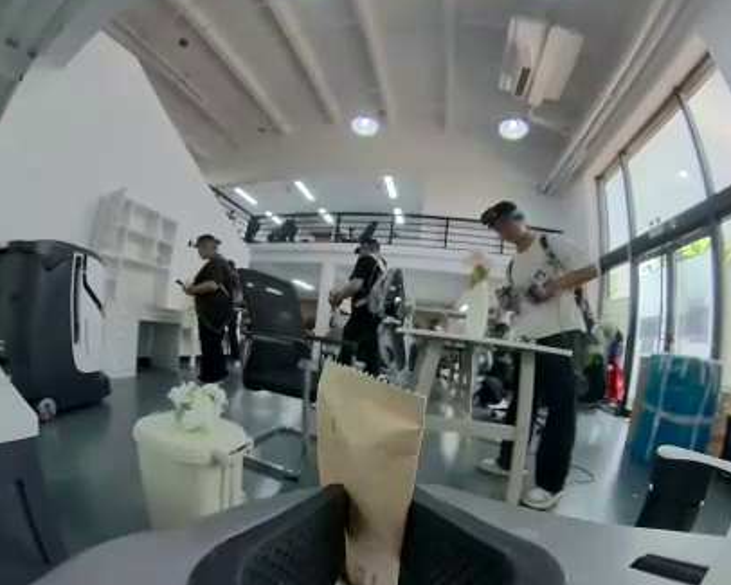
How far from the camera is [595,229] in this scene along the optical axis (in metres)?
4.089

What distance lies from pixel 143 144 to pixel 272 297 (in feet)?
9.337

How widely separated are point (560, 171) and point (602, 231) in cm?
136.7

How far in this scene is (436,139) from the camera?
5.491m

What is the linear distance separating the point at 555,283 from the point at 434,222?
4588mm

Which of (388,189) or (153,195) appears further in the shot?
(388,189)

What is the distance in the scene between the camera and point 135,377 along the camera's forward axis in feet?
7.299

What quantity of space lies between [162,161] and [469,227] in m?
5.181

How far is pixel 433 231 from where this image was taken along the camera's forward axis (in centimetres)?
556.7

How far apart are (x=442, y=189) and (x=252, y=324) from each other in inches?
207.22

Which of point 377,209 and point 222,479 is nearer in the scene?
point 222,479

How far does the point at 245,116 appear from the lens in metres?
5.447

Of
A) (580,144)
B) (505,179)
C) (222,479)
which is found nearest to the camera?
(222,479)

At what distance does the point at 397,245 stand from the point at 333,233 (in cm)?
156.8

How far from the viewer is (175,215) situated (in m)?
3.125

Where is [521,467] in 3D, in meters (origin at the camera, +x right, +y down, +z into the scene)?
(0.584, 0.613, 0.779)

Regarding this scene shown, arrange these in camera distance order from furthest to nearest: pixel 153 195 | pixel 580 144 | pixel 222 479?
pixel 580 144 → pixel 153 195 → pixel 222 479

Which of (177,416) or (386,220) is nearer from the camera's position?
(177,416)

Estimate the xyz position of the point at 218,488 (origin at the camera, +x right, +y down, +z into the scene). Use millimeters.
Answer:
(-350, 441, 478)

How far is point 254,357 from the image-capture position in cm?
116.3

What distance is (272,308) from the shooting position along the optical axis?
53.97 inches

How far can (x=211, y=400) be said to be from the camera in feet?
1.962

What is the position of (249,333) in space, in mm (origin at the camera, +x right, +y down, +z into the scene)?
(-512, 169, 1135)
